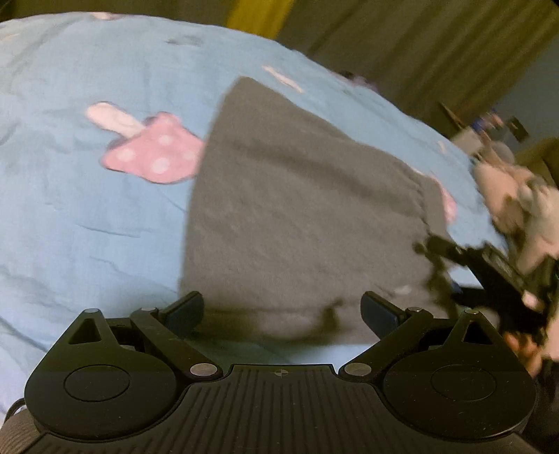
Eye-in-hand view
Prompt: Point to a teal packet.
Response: This image doesn't seem to have a teal packet in it.

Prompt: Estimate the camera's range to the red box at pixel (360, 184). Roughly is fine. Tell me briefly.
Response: The camera can't see the red box from here.

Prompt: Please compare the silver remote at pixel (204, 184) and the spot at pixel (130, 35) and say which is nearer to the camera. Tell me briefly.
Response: I don't see any silver remote in this image.

